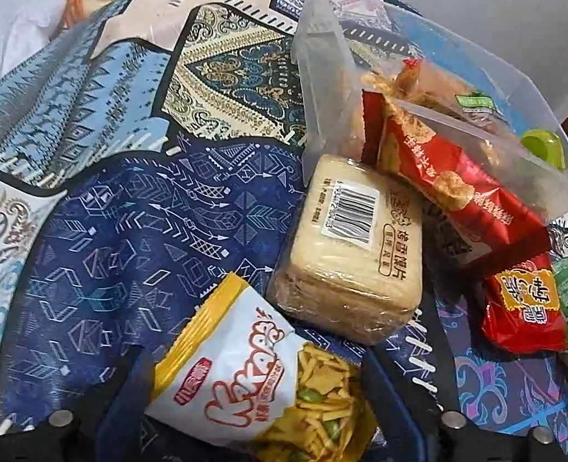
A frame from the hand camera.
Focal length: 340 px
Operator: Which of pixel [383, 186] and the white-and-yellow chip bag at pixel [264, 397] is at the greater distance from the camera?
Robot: pixel [383, 186]
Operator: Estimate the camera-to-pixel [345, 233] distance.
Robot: 0.130 m
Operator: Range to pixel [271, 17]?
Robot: 0.301 m
